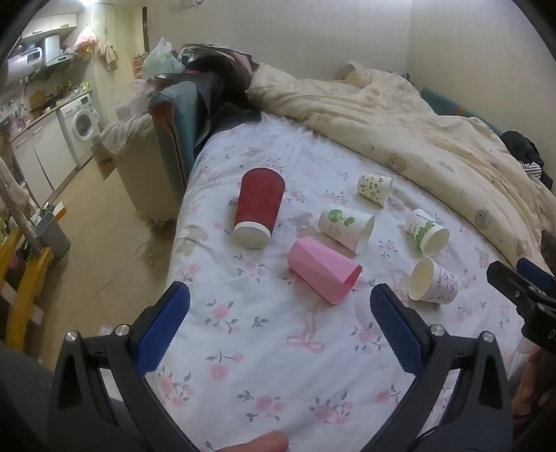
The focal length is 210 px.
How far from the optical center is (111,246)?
900 millimetres

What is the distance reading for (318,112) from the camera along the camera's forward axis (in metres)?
0.682

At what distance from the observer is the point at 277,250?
348mm

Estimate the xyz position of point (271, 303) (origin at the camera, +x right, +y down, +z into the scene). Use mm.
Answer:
(-10, 110, 279)

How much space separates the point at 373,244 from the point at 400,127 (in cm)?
58.6

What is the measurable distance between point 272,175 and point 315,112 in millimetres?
463

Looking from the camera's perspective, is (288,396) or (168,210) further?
(168,210)

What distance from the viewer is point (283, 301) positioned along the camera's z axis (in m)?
0.283

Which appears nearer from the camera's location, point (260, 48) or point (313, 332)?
point (313, 332)

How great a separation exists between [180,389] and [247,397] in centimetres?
7.8

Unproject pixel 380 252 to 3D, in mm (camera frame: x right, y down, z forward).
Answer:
(181, 52, 351)

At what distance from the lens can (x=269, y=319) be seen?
0.261 metres

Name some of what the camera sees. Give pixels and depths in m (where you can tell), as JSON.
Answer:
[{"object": "floral bed sheet", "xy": [264, 347], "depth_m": 0.231}, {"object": "tiled floor", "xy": [90, 225]}, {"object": "red ribbed cup", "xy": [258, 208], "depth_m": 0.338}, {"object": "pink faceted cup", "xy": [323, 268], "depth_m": 0.265}]

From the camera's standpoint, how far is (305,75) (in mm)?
1314

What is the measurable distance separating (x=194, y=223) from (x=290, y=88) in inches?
36.41

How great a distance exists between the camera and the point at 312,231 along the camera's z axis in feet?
1.251

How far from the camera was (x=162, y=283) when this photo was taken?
78.2 centimetres

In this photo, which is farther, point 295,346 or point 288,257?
point 288,257
